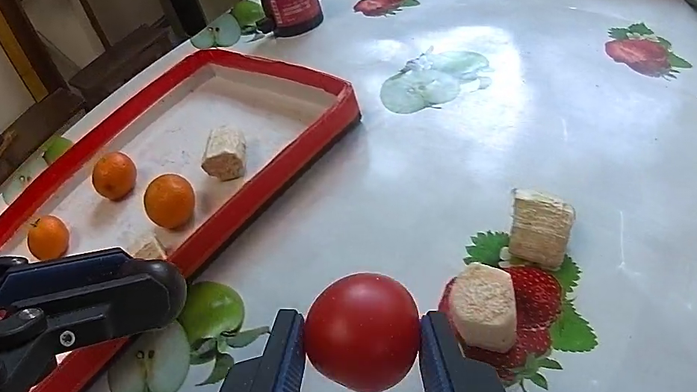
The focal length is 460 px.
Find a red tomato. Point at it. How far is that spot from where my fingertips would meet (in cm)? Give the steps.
Where the fingertips would meet: pixel (362, 331), depth ≈ 12.9 cm
Red tomato: pixel (362, 332), depth ≈ 11.3 cm
Forward = object depth - fingertip depth = 11.3 - 12.9 = -1.6 cm
Right of the fingertips ≈ 0.0 cm
Down from the fingertips ≈ -0.4 cm
Straight-line distance = √(forward² + right² + down²) = √((-1.6)² + 0.0² + (-0.4)²) = 1.6 cm
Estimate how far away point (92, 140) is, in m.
0.360
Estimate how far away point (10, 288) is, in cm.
13.0
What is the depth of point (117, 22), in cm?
188.3
